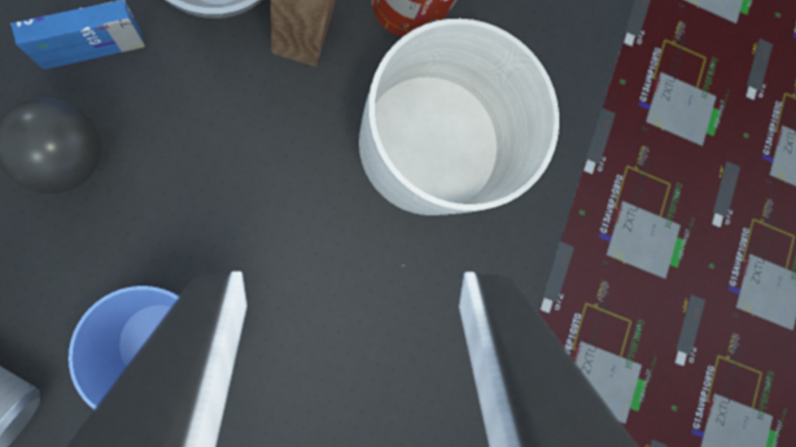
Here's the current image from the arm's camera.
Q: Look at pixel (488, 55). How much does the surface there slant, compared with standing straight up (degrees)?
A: 4°
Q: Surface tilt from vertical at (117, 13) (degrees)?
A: 89°
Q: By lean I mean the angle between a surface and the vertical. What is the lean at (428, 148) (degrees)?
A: 90°
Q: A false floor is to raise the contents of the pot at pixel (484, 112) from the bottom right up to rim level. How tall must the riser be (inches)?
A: 3.4 inches
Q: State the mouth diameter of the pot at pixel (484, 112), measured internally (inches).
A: 4.9 inches
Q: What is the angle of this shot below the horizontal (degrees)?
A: 76°
